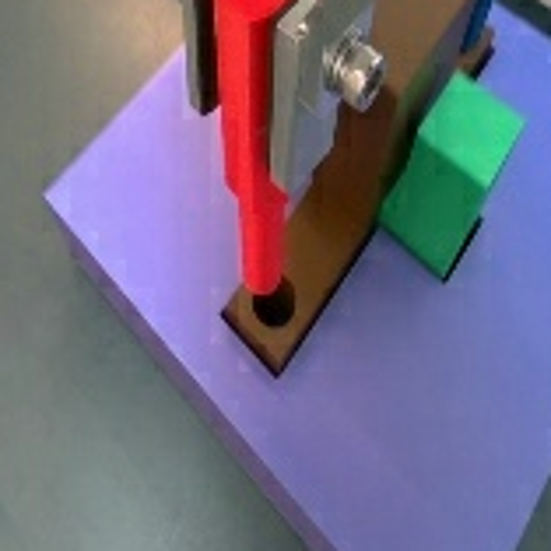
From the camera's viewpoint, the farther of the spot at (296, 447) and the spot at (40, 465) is the spot at (40, 465).
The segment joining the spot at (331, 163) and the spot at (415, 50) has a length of 0.054 m.
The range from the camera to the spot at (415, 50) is 0.191 m.
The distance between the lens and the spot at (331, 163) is 0.233 m.
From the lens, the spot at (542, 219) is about 0.264 m away.
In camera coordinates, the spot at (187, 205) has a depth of 0.261 m.
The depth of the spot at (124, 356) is 0.292 m.
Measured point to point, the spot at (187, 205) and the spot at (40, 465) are 0.124 m apart.
